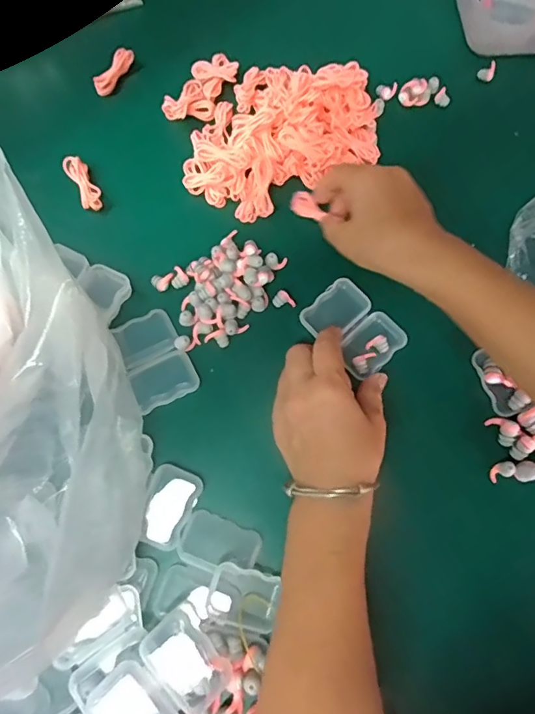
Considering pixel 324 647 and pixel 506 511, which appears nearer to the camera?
pixel 324 647

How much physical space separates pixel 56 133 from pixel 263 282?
246 mm

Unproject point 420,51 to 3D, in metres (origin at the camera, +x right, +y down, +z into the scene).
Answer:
(0.150, -0.300, 0.495)

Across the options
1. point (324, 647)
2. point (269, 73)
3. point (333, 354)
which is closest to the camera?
point (324, 647)

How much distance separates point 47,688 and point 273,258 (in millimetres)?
346

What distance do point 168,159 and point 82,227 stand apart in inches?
3.95

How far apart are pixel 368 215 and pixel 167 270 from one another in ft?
0.55

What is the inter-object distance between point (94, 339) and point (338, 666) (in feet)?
0.78

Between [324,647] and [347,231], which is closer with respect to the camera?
[324,647]

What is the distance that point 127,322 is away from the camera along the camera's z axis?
1.311 feet

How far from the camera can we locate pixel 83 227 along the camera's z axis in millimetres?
424

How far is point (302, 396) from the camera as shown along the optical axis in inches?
13.54

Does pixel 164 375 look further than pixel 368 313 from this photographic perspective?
Yes

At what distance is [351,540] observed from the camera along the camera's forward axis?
30.1 cm

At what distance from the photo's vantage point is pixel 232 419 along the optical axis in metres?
0.39

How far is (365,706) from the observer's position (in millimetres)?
249

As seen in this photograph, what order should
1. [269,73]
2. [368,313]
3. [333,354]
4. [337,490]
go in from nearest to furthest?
[337,490], [333,354], [368,313], [269,73]

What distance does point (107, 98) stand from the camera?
18.56 inches

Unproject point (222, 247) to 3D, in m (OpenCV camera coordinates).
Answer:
(-0.037, -0.090, 0.414)

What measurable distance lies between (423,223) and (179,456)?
0.24m

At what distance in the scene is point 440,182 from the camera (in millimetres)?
499

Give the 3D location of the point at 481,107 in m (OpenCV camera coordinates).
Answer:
(0.209, -0.244, 0.490)

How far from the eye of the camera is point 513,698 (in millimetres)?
395
